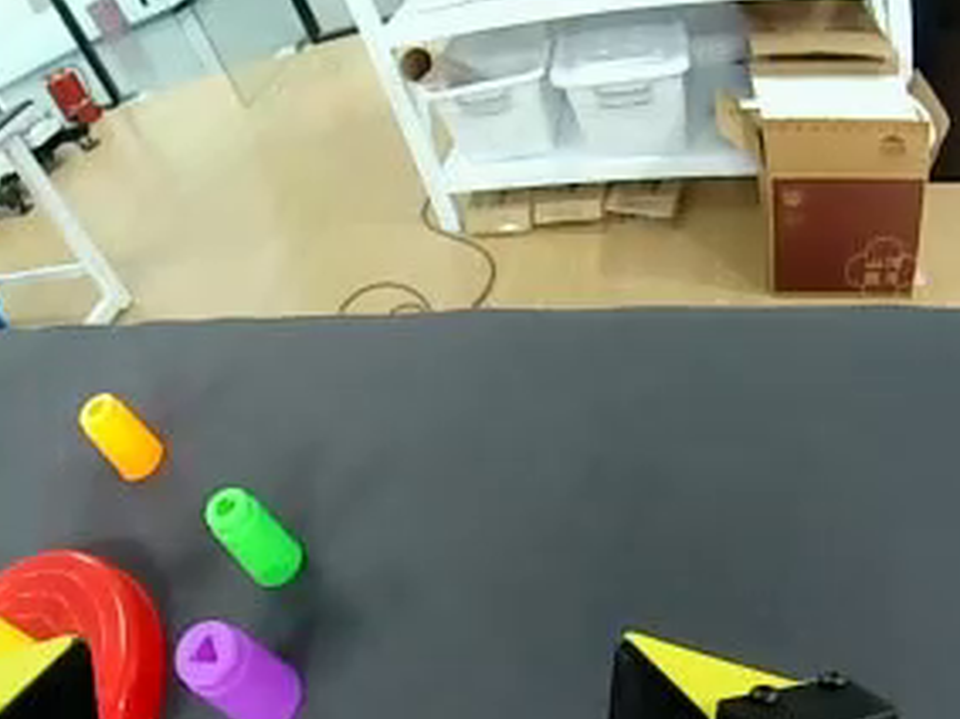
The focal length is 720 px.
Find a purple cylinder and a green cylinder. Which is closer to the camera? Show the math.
Purple cylinder: at (225, 666), depth ≈ 27.0 cm
Green cylinder: at (249, 530), depth ≈ 33.5 cm
Compare the depths: 27.0 < 33.5
Closer: purple cylinder
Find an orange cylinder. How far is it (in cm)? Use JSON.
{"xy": [113, 429], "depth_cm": 42.9}
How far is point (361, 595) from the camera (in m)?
0.334
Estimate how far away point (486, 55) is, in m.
1.598
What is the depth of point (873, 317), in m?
0.318
